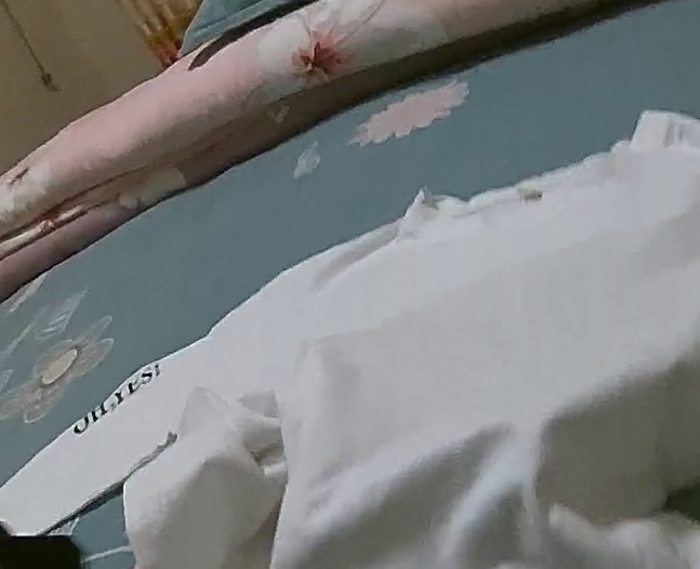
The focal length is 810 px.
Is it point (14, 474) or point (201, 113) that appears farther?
point (201, 113)

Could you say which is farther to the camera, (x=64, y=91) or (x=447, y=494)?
(x=64, y=91)

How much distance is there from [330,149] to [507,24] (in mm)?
256

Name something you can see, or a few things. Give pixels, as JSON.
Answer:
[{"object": "shirt", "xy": [538, 380]}]

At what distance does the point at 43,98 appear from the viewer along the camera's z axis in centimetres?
264.7

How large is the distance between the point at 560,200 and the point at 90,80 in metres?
2.719

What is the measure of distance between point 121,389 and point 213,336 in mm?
94

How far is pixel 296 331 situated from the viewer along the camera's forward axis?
54.7 cm

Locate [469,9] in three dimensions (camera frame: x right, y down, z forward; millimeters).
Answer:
(127, -326, 903)

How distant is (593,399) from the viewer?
0.229 metres

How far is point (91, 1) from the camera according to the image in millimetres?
2780

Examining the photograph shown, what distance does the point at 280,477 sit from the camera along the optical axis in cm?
32.2

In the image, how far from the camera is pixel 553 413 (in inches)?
8.95

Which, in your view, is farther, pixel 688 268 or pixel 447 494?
pixel 688 268

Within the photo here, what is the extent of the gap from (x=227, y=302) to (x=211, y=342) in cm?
8.6

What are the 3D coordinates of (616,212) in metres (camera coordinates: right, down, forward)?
(0.149, -0.044, 0.440)

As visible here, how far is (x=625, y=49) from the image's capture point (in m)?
0.722

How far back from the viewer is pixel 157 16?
275.4 centimetres
